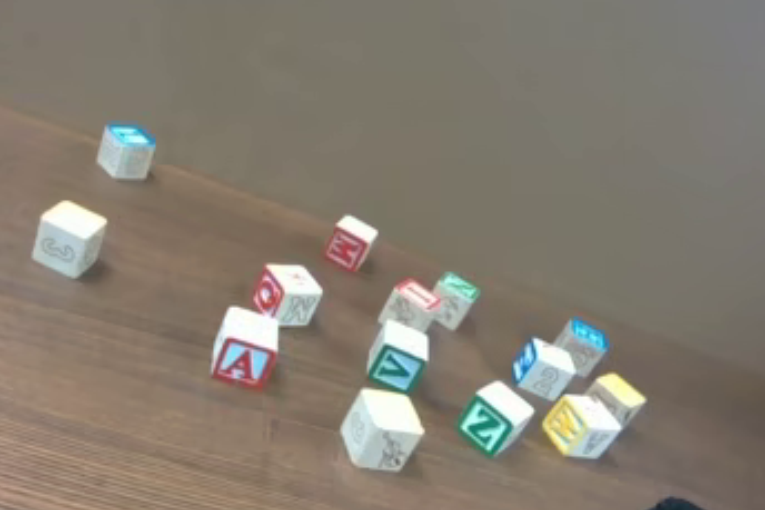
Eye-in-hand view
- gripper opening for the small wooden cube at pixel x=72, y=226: 4 centimeters
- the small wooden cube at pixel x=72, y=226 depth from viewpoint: 41 centimeters
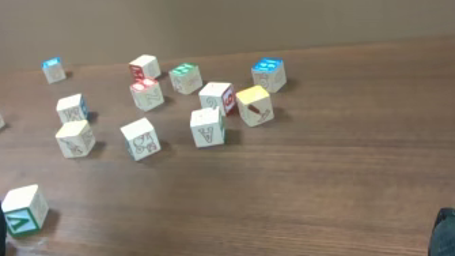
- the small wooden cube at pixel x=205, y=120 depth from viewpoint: 45 centimeters
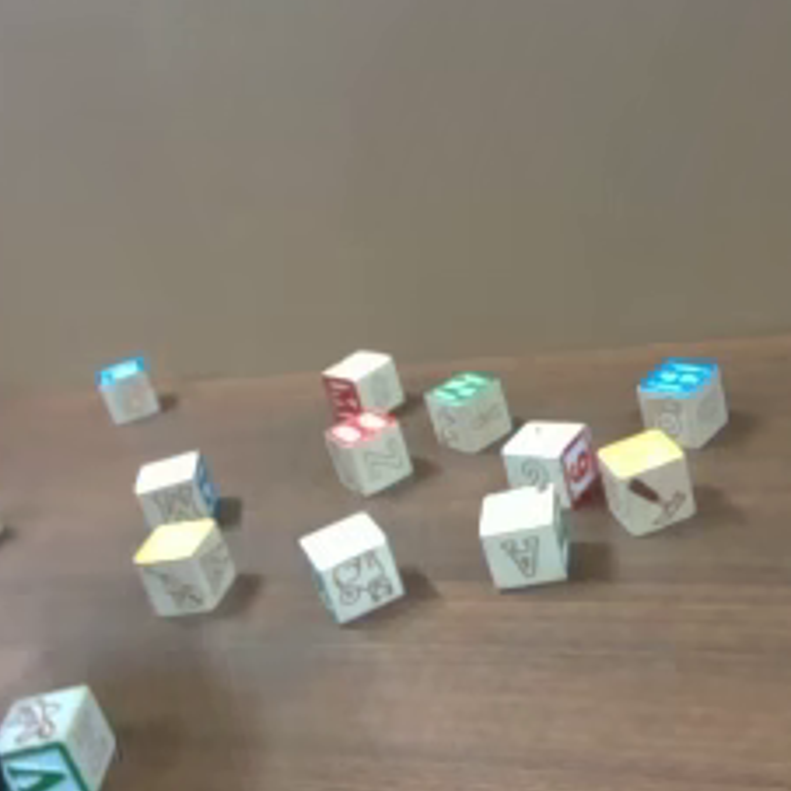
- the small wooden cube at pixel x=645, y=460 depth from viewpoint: 47 centimeters
